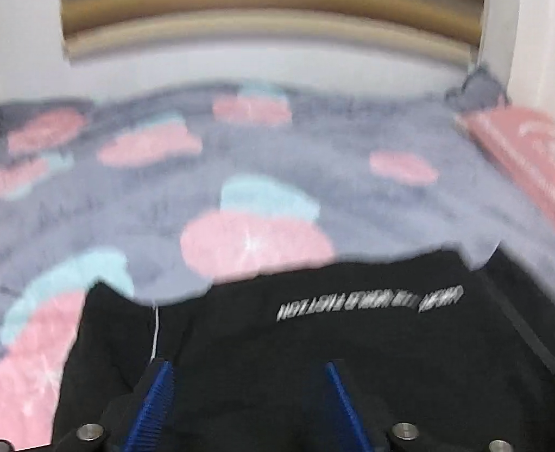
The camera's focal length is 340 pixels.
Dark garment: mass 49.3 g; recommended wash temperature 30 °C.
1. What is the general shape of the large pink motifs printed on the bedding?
The large pink motifs are rounded, roughly oval shapes.
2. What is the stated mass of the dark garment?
49.3 g
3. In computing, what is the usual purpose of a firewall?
Filtering network traffic
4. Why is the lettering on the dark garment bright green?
The lettering on the garment is not green; it is white or pale grey.
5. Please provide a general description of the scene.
A dark garment with pale lettering lies on a soft, patterned cover, with a pale wall and a tan horizontal band behind it. Parts of a gripper with blue strips are visible along the bottom edge.
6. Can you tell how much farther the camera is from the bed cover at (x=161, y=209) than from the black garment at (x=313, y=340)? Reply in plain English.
Roughly 30.3 centimetres.
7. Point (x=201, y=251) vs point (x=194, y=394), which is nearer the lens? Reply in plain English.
Point (x=194, y=394).
